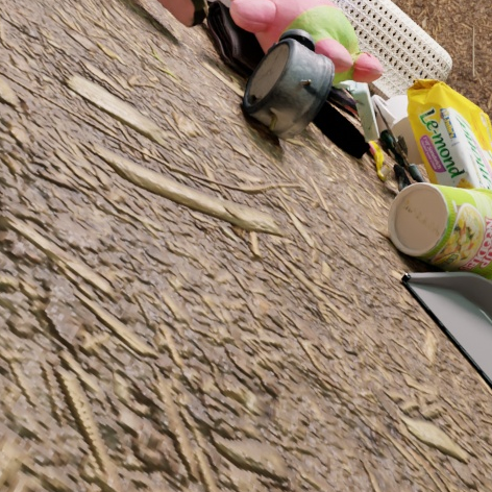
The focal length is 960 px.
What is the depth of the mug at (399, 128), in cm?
134.5
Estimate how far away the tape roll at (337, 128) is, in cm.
113.7
